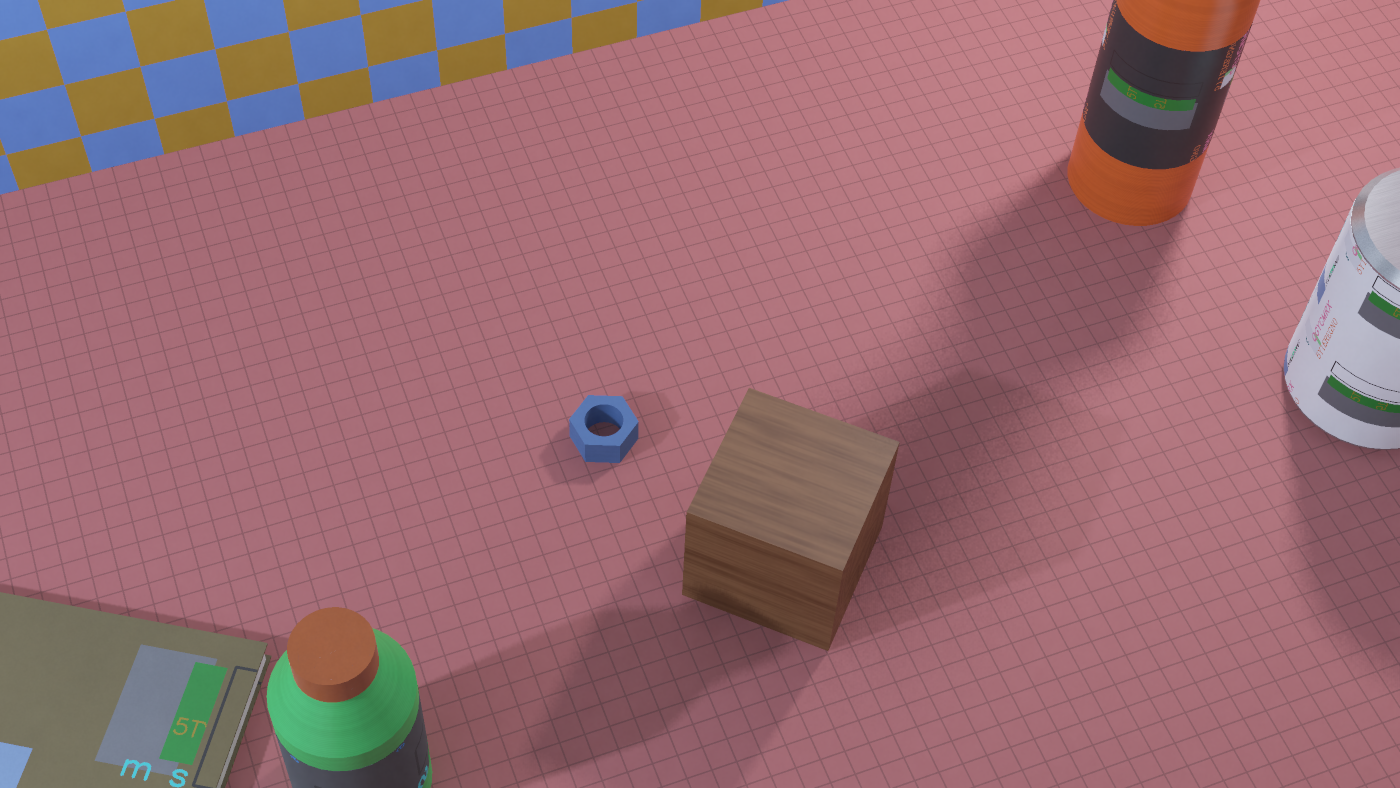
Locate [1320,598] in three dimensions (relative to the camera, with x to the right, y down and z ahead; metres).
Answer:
(0.257, 0.085, 0.837)

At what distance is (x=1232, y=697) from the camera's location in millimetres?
809

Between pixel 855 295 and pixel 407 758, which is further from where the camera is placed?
pixel 855 295

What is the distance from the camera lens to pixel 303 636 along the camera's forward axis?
2.265ft

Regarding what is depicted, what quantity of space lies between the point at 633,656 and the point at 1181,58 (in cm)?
34.4

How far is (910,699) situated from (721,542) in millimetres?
101

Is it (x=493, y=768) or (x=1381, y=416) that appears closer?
(x=493, y=768)

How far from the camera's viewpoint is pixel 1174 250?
0.943 metres

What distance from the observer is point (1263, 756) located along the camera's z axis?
31.30 inches

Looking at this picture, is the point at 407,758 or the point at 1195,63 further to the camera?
the point at 1195,63

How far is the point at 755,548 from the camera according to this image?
0.776 metres

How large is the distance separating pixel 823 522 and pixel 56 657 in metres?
0.304

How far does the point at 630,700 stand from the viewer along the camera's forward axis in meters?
0.800

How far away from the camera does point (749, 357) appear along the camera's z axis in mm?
899

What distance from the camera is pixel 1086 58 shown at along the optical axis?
1.013 meters

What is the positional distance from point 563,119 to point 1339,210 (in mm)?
374

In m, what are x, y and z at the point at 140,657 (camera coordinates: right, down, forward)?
(-0.219, 0.103, 0.790)
